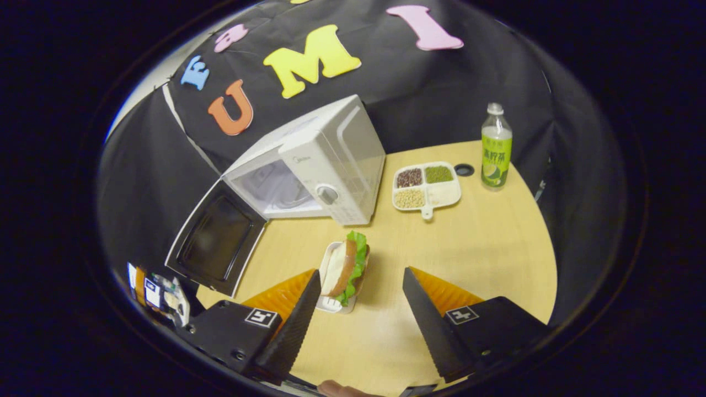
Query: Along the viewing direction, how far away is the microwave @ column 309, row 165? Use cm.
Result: 27.2 cm
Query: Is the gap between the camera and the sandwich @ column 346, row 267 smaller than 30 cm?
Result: yes
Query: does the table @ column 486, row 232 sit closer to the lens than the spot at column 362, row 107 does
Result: yes
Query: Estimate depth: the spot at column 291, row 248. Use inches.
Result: 17.7 in
